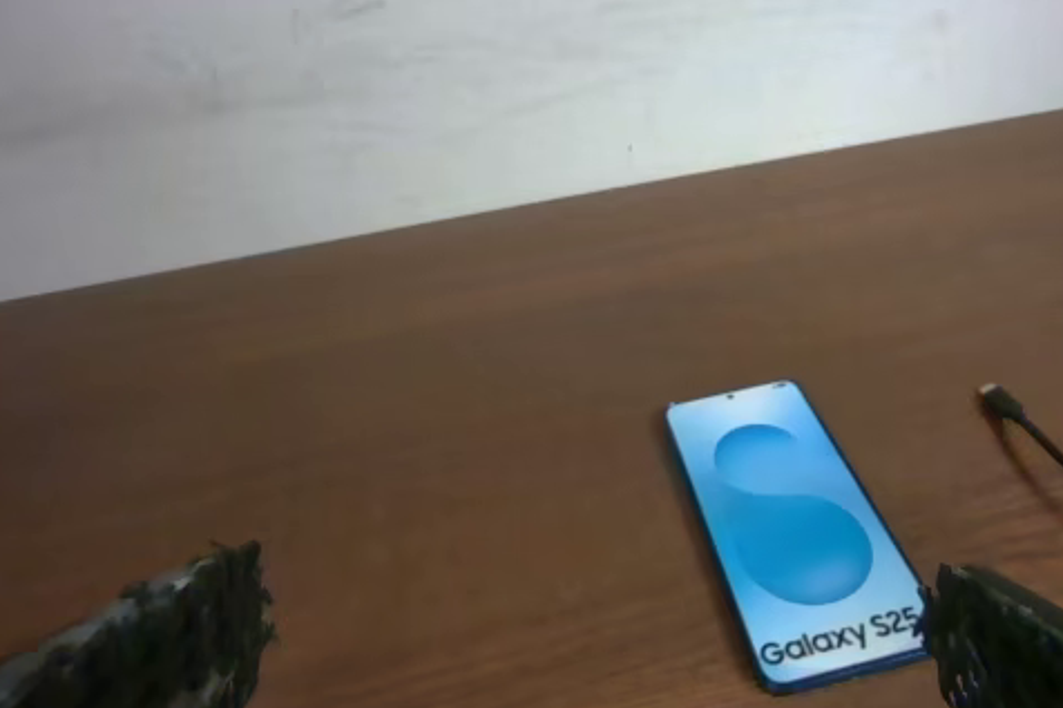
the phone at column 820, row 577 width across	7 centimeters
